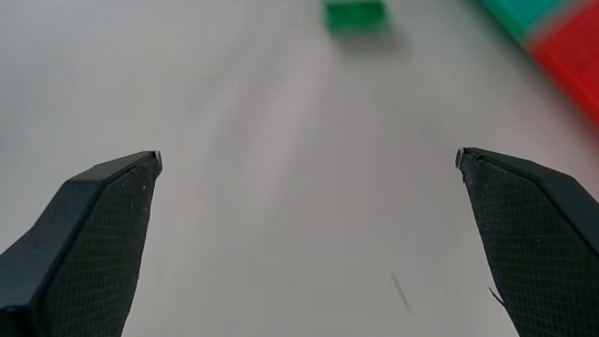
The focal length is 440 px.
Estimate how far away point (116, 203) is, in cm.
7.7
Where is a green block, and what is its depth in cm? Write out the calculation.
Location: (349, 14)
Opposite edges: (325, 17), (387, 14)
Apparent span = √((387 − 325)² + (17 − 14)²) = 62 px
Actual span ≈ 3.1 cm
Distance = focal length × actual span ÷ apparent span = 440 × 3.1 ÷ 62 = 22.0 cm
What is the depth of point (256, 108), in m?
0.207
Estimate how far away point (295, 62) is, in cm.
22.1
